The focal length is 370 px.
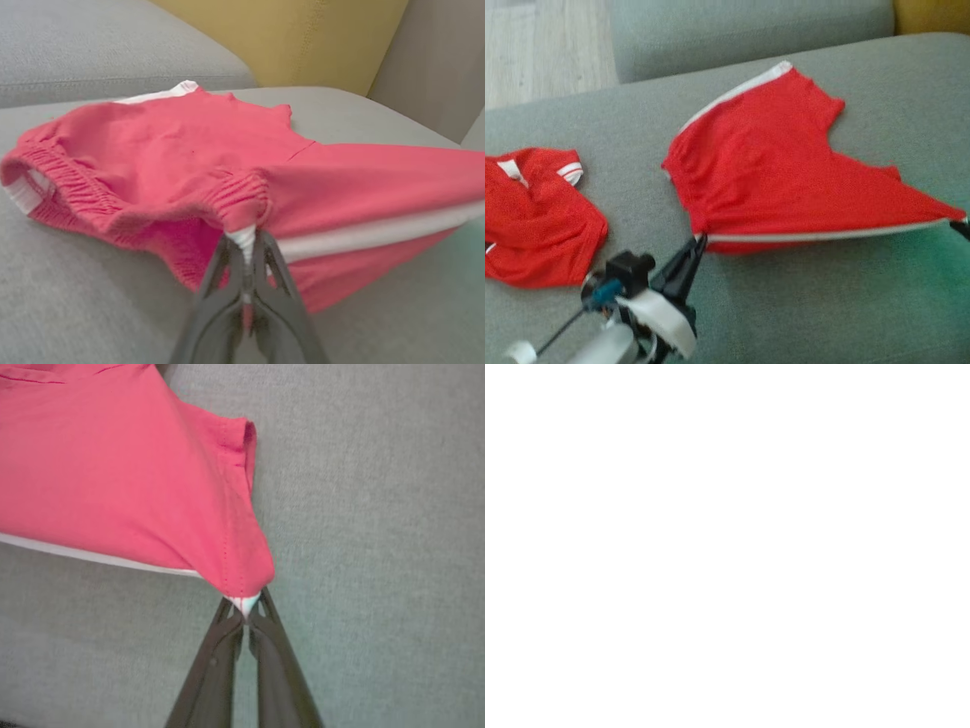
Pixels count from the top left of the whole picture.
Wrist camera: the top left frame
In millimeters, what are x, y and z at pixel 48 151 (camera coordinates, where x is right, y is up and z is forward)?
(-108, 17, 204)

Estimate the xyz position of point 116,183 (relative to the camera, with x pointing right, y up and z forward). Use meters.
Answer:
(-0.067, -0.001, 0.196)

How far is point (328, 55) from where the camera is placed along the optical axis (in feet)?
2.461

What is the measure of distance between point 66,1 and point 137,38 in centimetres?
17.5

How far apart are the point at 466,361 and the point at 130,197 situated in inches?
9.13

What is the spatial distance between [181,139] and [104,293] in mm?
139

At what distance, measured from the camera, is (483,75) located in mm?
850

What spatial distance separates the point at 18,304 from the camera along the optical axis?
0.165m

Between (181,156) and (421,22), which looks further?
(421,22)

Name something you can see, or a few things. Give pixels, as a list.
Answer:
- garment (185, 158)

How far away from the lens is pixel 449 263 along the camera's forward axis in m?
0.292

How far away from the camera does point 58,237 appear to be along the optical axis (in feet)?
0.664

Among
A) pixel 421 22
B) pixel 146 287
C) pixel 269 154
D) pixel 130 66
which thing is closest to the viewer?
pixel 146 287

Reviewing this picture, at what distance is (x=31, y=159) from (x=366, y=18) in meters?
0.730

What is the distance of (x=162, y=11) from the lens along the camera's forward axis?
0.868 m

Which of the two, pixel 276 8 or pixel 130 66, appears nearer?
pixel 130 66

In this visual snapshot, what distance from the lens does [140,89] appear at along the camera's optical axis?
576 millimetres

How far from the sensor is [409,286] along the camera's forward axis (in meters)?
0.256
